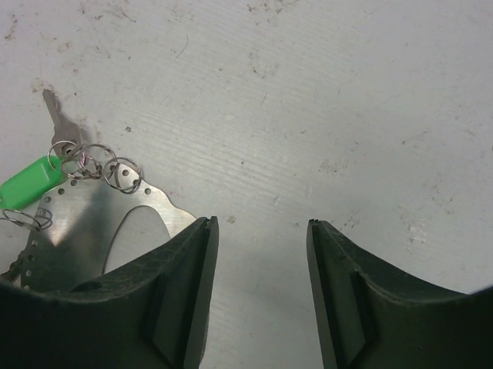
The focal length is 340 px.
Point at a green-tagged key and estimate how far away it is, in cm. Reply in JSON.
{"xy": [40, 177], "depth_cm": 21.8}
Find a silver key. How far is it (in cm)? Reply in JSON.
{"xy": [67, 130], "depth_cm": 22.6}
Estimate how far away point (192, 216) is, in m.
0.223
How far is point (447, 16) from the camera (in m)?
0.246
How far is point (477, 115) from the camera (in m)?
0.238
